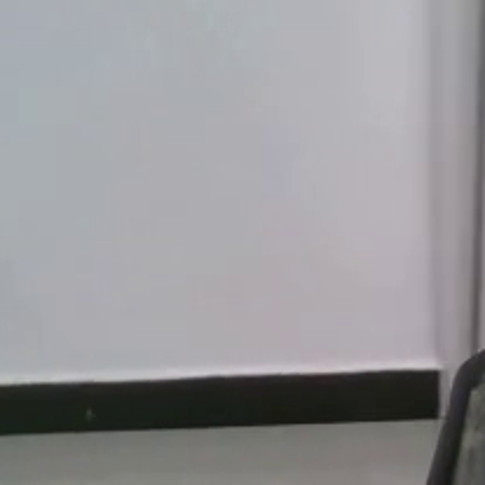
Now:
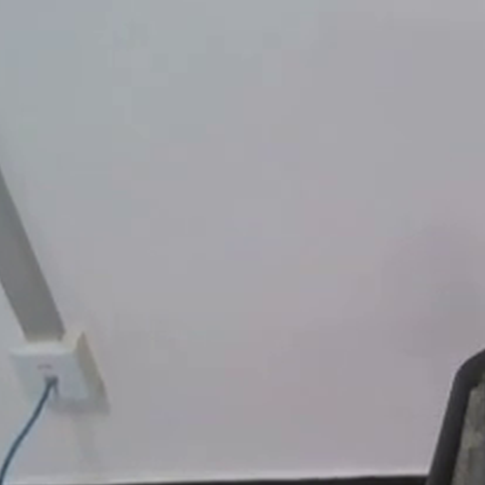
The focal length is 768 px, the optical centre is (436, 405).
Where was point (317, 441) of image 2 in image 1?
[143, 333]
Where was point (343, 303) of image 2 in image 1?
[138, 143]
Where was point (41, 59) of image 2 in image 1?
out of view
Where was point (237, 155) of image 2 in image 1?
out of view
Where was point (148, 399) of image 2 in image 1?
out of view
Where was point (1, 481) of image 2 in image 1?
out of view
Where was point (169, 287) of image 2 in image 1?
out of view
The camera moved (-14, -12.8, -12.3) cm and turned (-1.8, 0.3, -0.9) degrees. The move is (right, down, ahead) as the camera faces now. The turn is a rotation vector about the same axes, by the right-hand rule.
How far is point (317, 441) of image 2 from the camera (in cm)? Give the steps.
In image 1: (143, 333)
Lens distortion: small
Corrected for the turn = (143, 333) rotated by (1.8, -0.3, 0.9) degrees = (139, 304)
Disparity in x = 139 - 317 = -178 px
Pixels from centre = 139 - 436 = -297 px
Depth = (focal length * move right - pixels from centre * move ahead) / disparity = (768 * (-14) - (-297) * (-12.3)) / (-178) = (-10752 - 3653.1) / (-178) = -14405.1 / (-178) = 80.9 cm
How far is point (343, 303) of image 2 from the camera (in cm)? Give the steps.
In image 1: (138, 143)
Lens distortion: small
Corrected for the turn = (138, 143) rotated by (1.8, -0.3, 0.9) degrees = (134, 110)
Disparity in x = 134 - 343 = -209 px
Pixels from centre = 134 - 436 = -302 px
Depth = (focal length * move right - pixels from centre * move ahead) / disparity = (768 * (-14) - (-302) * (-12.3)) / (-209) = (-10752 - 3714.6) / (-209) = -14466.6 / (-209) = 69.2 cm
